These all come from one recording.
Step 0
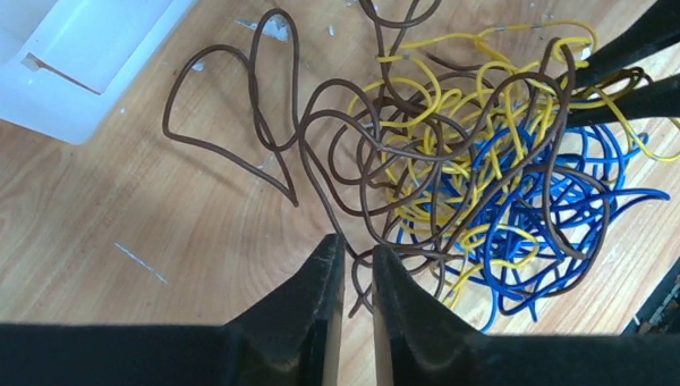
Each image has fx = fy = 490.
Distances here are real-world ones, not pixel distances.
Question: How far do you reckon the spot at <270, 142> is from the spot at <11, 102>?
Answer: 8.2 cm

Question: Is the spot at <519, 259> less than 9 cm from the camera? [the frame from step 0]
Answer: No

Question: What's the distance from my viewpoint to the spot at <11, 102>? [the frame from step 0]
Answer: 11.2 cm

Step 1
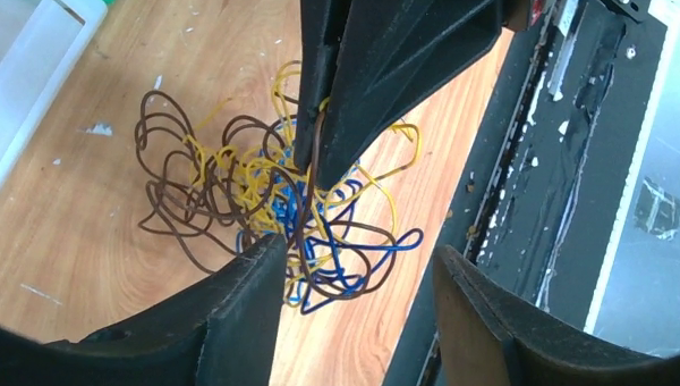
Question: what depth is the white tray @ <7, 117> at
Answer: 23.2 cm

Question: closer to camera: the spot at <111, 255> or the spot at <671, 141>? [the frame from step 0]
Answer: The spot at <111, 255>

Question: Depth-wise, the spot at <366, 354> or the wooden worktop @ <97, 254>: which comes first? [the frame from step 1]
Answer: The wooden worktop @ <97, 254>

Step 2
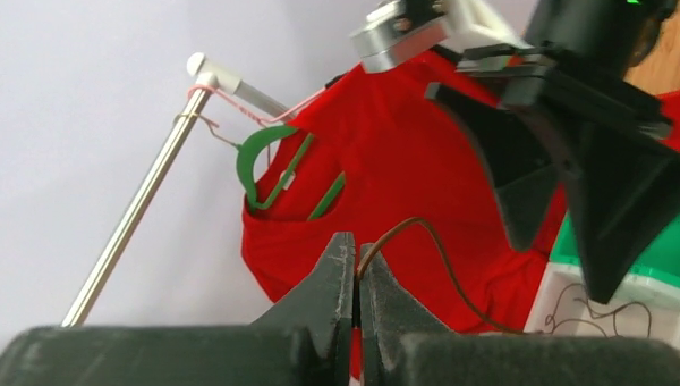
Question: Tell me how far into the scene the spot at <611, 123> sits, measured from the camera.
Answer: 19.5 cm

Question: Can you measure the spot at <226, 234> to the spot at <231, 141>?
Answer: 17.6 cm

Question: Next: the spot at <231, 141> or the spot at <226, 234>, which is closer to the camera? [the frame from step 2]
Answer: The spot at <231, 141>

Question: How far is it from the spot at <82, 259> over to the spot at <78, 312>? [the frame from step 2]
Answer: 16.9 cm

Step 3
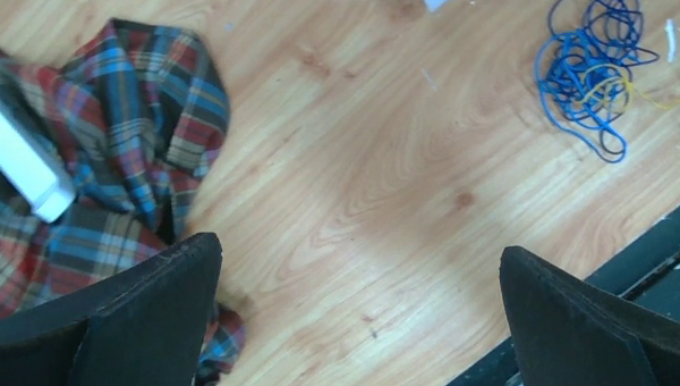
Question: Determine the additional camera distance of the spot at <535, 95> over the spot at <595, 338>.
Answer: 30.9 cm

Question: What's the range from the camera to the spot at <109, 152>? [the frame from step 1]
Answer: 28.1 cm

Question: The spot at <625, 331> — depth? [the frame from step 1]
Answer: 41.0 cm

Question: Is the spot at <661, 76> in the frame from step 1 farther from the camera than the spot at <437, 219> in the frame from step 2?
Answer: No

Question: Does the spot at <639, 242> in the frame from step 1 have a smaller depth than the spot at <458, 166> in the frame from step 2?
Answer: Yes

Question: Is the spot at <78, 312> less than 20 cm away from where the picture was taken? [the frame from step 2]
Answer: No

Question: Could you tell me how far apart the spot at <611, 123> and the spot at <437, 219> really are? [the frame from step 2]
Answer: 49.2 cm

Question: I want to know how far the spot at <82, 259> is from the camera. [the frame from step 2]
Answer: 67.3 cm

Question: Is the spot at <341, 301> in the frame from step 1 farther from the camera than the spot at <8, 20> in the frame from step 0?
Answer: Yes

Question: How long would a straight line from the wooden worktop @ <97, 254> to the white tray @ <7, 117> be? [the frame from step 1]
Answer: 8.5 cm

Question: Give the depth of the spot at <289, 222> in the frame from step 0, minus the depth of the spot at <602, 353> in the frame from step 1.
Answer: 12.0 cm

